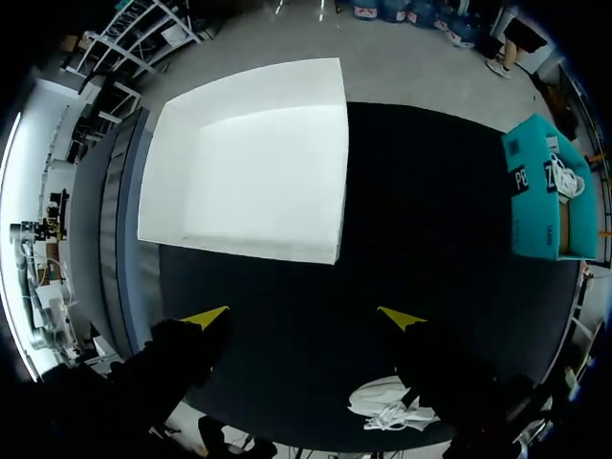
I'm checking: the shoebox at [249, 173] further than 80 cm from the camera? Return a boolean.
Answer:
False
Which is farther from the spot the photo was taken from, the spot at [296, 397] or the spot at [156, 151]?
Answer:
The spot at [296, 397]
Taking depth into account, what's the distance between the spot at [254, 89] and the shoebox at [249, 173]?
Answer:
Roughly 17.9 cm
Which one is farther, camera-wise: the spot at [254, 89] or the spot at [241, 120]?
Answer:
The spot at [241, 120]
